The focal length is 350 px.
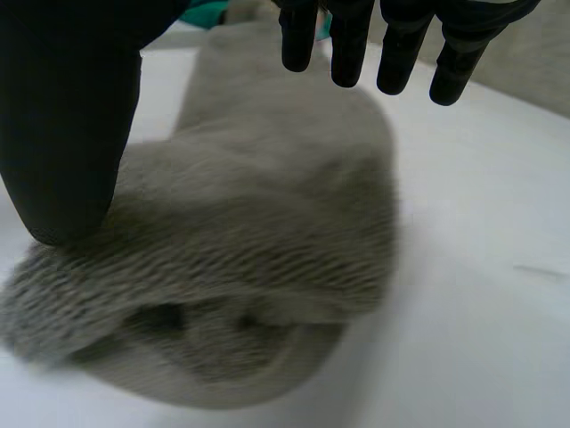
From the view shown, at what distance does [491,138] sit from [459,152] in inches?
3.38

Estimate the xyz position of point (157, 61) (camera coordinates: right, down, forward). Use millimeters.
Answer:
(-155, -186, 434)

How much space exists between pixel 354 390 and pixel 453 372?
0.050 meters

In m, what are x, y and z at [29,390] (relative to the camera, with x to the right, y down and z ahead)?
(-0.113, 0.080, 0.156)

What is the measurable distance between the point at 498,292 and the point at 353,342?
0.342ft

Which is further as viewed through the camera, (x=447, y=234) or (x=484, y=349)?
(x=447, y=234)

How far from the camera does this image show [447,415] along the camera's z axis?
5.90 inches

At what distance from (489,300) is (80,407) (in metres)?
0.219

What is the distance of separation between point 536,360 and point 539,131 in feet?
1.401

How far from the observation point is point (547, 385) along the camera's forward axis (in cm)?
16.8

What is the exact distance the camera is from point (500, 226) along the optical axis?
0.269m

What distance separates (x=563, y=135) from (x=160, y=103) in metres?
0.543

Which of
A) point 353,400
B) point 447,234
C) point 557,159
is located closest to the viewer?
point 353,400

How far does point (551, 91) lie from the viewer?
0.591 m

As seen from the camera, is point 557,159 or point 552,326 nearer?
point 552,326

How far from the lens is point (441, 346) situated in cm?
17.6

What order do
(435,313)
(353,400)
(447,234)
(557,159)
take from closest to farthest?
(353,400), (435,313), (447,234), (557,159)

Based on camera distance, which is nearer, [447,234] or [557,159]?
[447,234]

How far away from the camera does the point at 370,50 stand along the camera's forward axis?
0.696 m

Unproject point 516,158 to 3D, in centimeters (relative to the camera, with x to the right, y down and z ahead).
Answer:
(25.8, -5.8, 38.4)

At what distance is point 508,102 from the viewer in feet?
1.955

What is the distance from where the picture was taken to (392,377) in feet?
0.526

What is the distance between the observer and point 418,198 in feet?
0.926
